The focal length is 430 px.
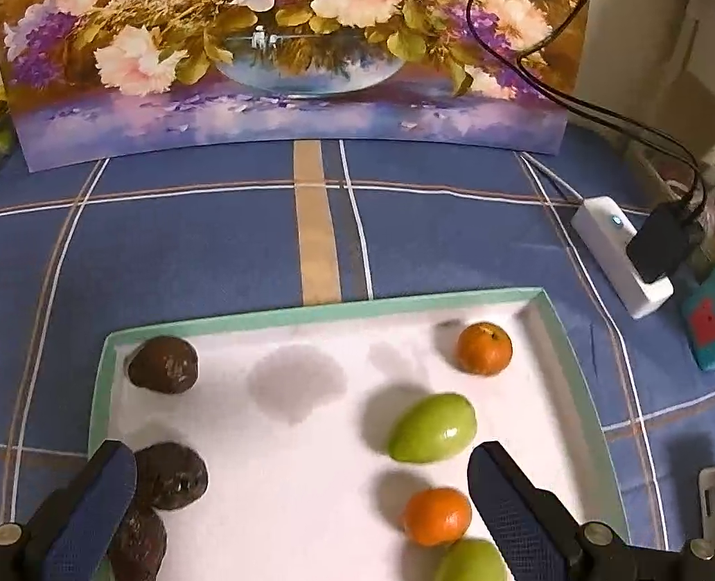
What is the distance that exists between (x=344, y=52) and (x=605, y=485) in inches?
15.25

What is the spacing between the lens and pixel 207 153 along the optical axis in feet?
1.215

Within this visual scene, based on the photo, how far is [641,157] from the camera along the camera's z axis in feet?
1.588

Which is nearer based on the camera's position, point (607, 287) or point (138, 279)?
point (138, 279)

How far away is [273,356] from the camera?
0.838ft

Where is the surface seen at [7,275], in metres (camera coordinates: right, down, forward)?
(-0.287, -0.020, 0.266)

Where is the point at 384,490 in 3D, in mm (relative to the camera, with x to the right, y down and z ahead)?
(17, 109, 216)

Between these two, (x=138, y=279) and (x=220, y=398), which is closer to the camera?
(x=220, y=398)

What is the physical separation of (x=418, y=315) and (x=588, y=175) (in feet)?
1.048

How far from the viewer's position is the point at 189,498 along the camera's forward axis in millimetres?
182

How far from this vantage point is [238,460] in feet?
0.706

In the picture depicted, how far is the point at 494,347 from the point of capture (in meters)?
0.248

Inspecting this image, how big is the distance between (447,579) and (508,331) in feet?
0.570

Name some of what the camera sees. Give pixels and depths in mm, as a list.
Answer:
- tray [323, 315]: 253 mm

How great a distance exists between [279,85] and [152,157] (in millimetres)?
140

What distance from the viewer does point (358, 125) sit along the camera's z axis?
0.390 meters

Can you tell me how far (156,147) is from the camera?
36.6 centimetres
